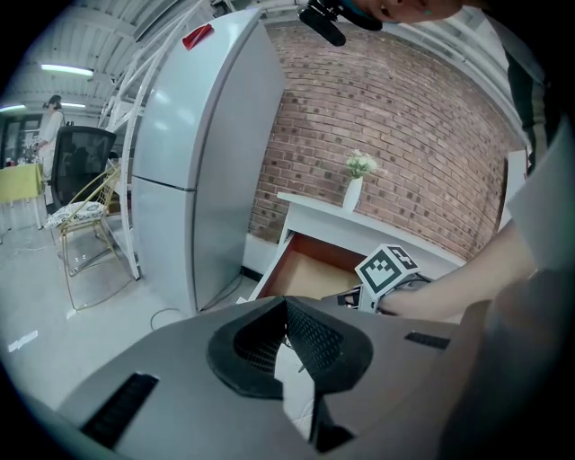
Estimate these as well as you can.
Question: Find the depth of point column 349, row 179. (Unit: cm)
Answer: 79.2cm

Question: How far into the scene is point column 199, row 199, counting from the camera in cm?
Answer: 46.1cm

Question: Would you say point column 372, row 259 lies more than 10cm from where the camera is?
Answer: Yep

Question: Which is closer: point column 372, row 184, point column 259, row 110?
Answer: Point column 259, row 110

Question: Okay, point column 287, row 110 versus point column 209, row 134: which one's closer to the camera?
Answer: Point column 209, row 134

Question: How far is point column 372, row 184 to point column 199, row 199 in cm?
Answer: 94.4cm

